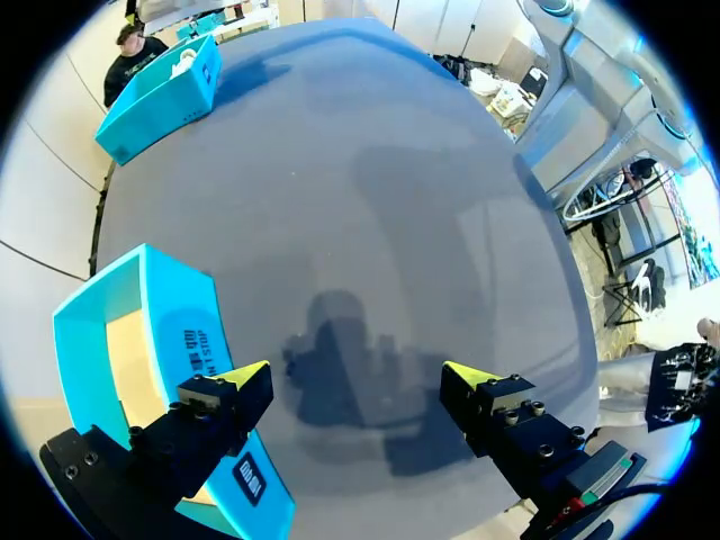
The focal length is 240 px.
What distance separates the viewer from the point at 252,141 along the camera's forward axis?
35.1 cm

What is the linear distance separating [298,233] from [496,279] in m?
0.298

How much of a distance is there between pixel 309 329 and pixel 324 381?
0.069m

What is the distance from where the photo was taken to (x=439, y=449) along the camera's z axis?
0.255 meters

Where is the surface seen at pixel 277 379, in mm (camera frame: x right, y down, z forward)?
(-101, 131, 267)

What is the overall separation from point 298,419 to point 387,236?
27.0 cm

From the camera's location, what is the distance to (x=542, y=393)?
0.914ft

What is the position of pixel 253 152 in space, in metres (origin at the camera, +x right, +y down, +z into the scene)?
(-0.180, -0.214, 0.344)

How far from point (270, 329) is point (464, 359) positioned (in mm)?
259

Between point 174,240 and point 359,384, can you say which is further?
point 174,240

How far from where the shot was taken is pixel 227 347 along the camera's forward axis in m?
0.271

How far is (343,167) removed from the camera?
34.4 cm

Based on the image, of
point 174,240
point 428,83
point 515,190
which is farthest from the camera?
point 428,83

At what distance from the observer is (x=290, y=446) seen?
24.6 cm

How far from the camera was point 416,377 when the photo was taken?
0.280 meters

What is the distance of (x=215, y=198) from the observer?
320 millimetres

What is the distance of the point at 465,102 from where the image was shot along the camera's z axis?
422 millimetres

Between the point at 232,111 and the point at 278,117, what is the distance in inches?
5.06

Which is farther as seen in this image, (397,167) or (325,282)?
(397,167)

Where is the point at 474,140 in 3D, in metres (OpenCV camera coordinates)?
(0.238, -0.277, 0.387)

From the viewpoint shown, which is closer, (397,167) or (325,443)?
(325,443)

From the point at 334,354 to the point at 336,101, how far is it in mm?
462

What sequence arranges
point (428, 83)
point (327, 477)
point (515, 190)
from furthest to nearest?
point (428, 83)
point (515, 190)
point (327, 477)
